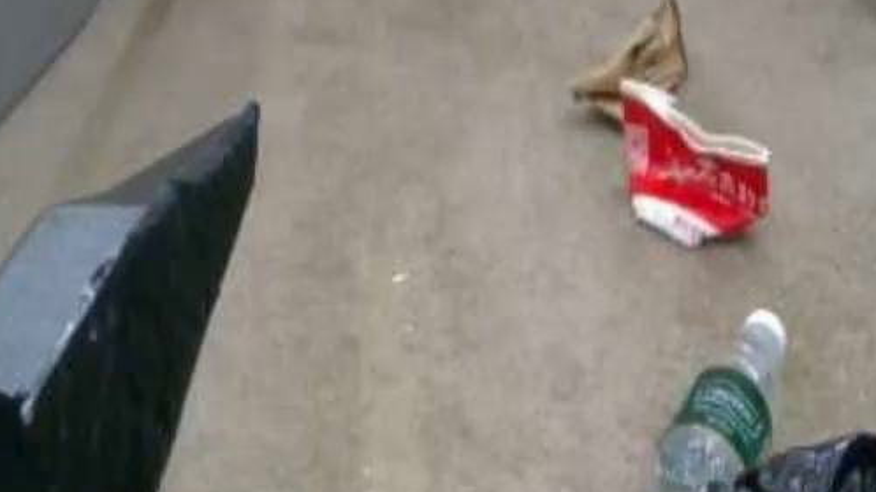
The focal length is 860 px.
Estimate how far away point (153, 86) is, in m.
1.094
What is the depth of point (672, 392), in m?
0.657
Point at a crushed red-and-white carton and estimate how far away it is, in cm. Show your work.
Location: (697, 181)
Edge pixels: (625, 141), (762, 217)
Apparent size = √((762 − 625)² + (217 − 141)²) = 157 px
Physical size ≈ 14.8 cm
Distance from the camera = focal length × physical size ÷ apparent size = 860 × 14.8 ÷ 157 = 81.1 cm
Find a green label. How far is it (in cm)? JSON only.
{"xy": [727, 401], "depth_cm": 55.2}
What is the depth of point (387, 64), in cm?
109.8
